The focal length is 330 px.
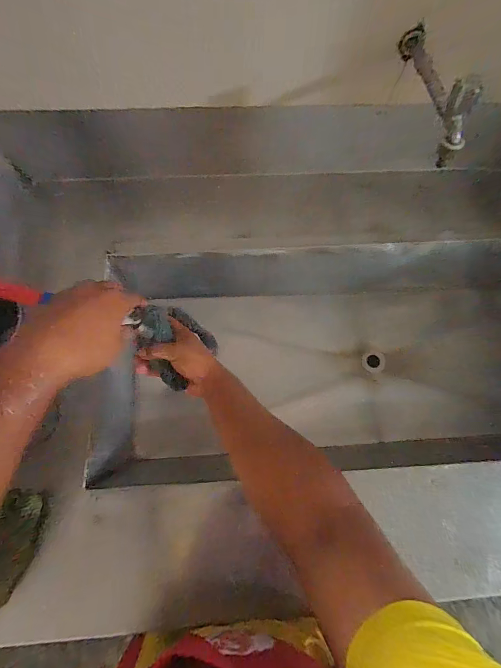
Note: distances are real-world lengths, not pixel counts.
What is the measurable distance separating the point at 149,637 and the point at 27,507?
315 millimetres

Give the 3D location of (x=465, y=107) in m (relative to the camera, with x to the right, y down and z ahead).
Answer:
(0.308, -0.324, 0.468)

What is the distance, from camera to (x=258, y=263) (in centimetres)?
85.6

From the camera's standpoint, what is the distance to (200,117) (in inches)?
30.81

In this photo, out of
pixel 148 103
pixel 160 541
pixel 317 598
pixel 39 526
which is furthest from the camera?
pixel 148 103

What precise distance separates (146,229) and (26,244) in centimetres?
27.6

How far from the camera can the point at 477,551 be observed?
0.570 metres

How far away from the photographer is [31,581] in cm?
53.3

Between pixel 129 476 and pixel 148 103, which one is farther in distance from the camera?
pixel 148 103

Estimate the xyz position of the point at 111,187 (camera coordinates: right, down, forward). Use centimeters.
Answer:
(-34.4, -36.2, 81.0)

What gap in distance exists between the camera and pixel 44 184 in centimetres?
73.1

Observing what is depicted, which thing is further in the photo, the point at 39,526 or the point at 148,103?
the point at 148,103

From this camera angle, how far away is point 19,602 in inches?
20.33

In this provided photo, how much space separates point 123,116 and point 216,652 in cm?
96.9

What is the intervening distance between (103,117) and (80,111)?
0.157 ft

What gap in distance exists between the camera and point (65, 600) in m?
0.551

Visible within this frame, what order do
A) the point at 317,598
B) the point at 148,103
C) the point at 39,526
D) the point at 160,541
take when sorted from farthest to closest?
the point at 148,103
the point at 160,541
the point at 39,526
the point at 317,598

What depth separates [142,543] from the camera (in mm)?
630

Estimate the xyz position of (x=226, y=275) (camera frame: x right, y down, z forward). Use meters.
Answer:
(-0.063, -0.151, 0.843)

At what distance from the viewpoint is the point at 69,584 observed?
56.0cm

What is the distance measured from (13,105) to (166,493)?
83.6 centimetres

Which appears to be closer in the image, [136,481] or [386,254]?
[136,481]

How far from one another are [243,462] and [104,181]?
735 millimetres
